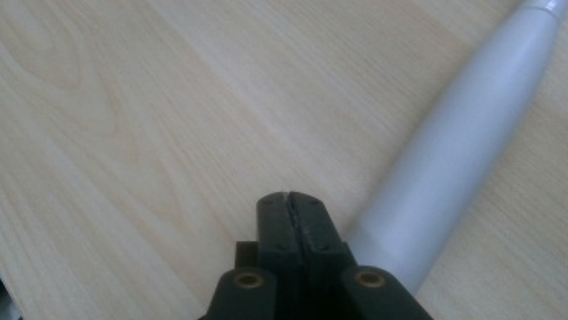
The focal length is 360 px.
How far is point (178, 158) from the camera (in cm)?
13.7
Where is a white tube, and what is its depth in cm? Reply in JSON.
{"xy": [398, 237], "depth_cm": 9.2}
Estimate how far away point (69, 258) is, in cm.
13.0
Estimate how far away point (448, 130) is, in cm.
12.2
